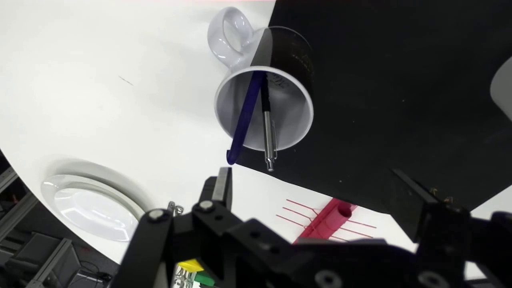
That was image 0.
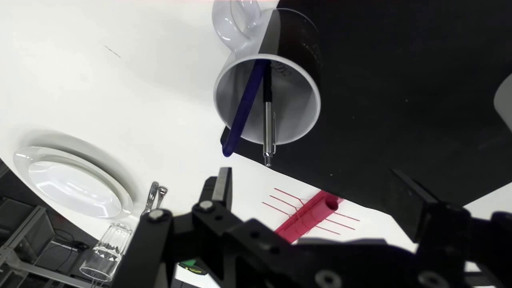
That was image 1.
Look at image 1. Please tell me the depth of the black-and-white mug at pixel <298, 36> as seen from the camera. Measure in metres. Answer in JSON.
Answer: {"result_m": 0.226}
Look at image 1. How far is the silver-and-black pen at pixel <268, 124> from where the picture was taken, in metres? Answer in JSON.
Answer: {"result_m": 0.246}
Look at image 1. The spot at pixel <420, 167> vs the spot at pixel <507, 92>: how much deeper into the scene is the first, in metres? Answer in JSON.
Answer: {"result_m": 0.104}
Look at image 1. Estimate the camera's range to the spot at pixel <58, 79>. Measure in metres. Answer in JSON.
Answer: {"result_m": 0.385}
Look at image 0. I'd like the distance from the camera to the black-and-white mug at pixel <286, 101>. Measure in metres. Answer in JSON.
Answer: {"result_m": 0.321}
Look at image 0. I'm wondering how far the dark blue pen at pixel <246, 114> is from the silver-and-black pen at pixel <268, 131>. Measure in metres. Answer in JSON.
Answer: {"result_m": 0.027}
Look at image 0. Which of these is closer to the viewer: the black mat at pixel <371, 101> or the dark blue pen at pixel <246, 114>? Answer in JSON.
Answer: {"result": "dark blue pen"}
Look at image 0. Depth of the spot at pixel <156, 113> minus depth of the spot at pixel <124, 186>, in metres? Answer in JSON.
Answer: {"result_m": -0.143}
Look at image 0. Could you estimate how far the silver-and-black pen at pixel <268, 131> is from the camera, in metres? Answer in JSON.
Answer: {"result_m": 0.262}
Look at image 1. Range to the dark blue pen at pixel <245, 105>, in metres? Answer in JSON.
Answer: {"result_m": 0.243}
